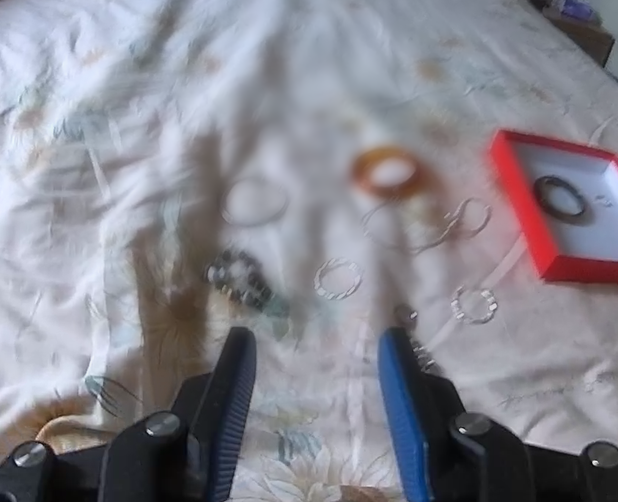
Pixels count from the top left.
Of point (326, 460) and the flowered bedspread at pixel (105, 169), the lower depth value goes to point (326, 460).
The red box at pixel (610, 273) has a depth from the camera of 39.1cm.
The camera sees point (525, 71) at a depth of 75.0cm.
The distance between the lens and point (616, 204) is 50.2cm.
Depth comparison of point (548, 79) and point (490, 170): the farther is point (548, 79).
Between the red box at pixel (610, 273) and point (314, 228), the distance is 31.4cm.
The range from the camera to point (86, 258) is 35.8cm.
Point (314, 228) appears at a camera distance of 43.1cm.
